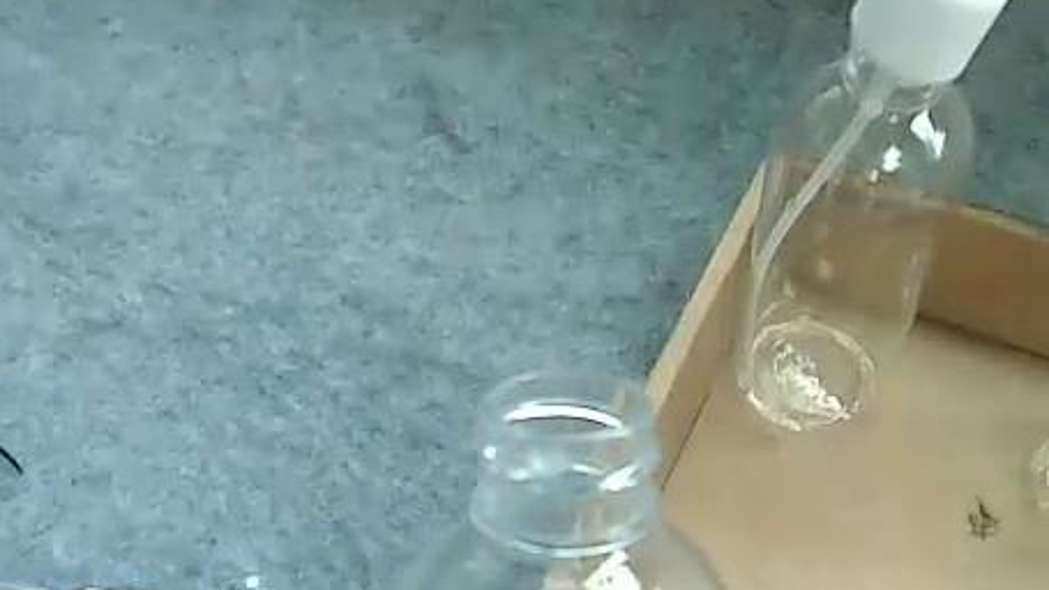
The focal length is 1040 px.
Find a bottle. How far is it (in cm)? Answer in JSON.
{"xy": [874, 148], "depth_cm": 20.5}
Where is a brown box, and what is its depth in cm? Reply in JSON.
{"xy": [838, 531], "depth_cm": 25.8}
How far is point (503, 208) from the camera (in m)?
0.316
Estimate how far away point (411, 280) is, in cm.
30.2
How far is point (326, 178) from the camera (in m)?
0.323
